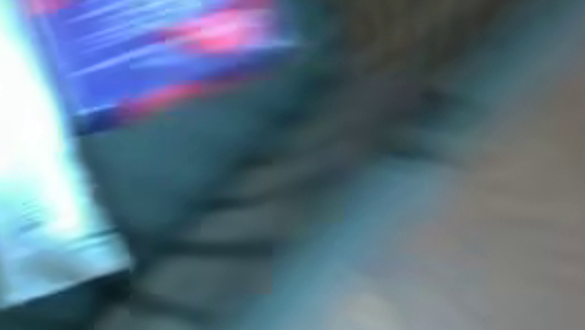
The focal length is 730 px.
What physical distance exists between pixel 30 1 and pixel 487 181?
1.051 ft

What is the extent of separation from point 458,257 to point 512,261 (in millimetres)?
36

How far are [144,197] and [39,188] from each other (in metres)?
0.064

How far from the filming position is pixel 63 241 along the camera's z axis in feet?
1.324

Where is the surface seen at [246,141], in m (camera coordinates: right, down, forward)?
(-0.030, -0.014, 0.453)

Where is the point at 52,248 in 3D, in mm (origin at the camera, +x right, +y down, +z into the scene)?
(-139, 49, 403)

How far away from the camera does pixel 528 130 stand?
0.536m

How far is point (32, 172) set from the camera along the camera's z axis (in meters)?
0.405

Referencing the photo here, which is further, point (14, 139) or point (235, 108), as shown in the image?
point (235, 108)

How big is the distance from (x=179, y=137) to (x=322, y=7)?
122mm

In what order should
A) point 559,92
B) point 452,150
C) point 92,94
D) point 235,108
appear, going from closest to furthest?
point 452,150 → point 92,94 → point 235,108 → point 559,92

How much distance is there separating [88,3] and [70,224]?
0.413ft

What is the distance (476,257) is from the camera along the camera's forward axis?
51.2cm

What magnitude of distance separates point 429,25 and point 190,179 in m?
0.161

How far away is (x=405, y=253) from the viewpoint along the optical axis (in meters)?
0.500

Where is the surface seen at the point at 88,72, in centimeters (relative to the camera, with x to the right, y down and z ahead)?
(-11.2, -5.1, 38.7)

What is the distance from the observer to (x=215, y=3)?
407 mm

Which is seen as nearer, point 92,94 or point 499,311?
point 92,94

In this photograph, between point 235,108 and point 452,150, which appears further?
point 235,108

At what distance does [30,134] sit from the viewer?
0.406 m

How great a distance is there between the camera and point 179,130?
1.466 feet

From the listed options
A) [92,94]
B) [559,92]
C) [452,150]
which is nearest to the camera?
[452,150]

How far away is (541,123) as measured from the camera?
53.9 centimetres
